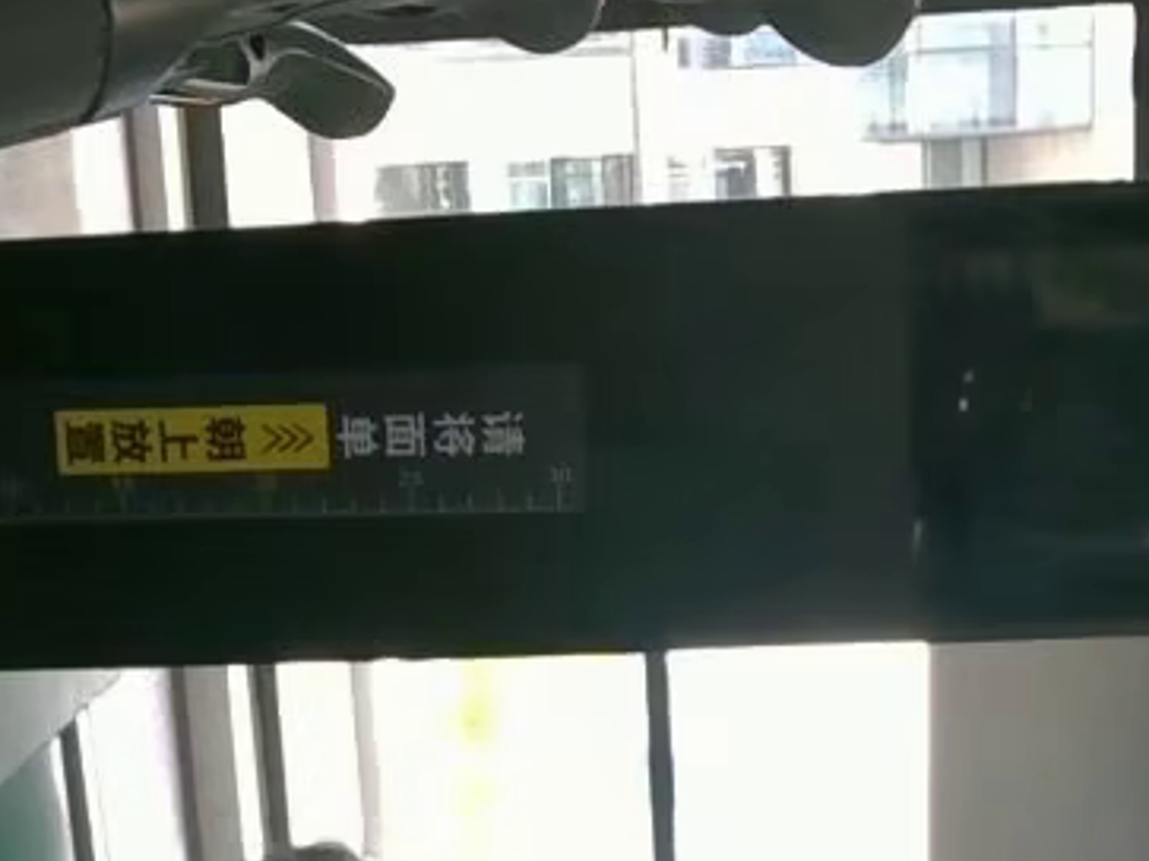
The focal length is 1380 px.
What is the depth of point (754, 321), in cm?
44.1
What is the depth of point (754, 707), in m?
2.85
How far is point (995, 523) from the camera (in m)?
0.44
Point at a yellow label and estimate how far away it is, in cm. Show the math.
Location: (229, 438)
Edges: (55, 443), (327, 435)
Size in pixels = √((327 - 55)² + (443 - 435)²) = 272 px
Real size ≈ 9.3 cm
Distance from the camera = focal length × real size / size in pixels = 1380 × 9.3 / 272 = 47.2 cm
